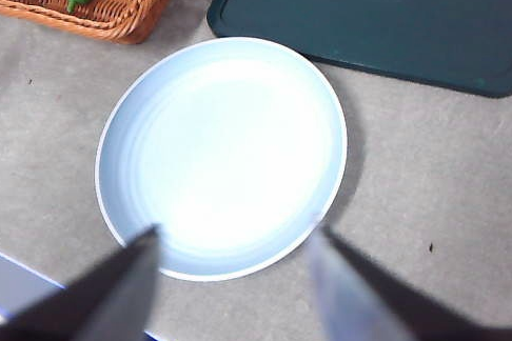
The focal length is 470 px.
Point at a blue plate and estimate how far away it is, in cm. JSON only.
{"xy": [220, 154], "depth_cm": 38.5}
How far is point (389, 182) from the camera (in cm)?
34.1
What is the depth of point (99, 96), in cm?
44.3
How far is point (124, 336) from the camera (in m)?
0.097
